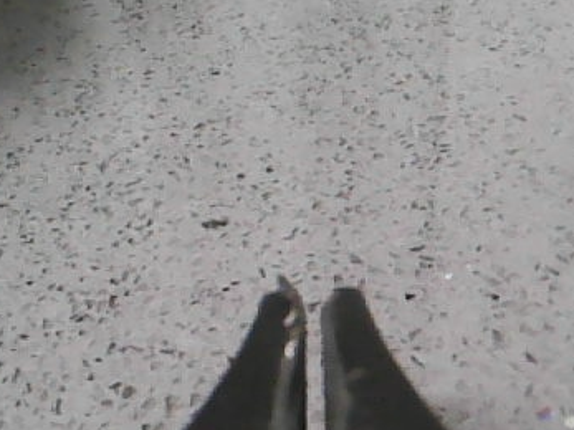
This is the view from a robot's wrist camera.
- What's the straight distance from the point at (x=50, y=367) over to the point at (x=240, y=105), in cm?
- 9.4 cm
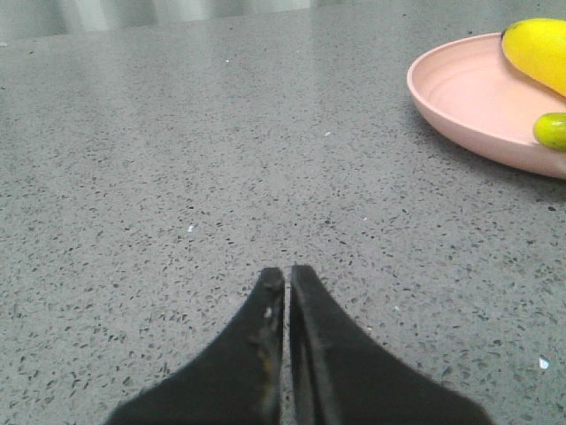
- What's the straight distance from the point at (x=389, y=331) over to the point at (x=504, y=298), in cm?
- 4.7 cm
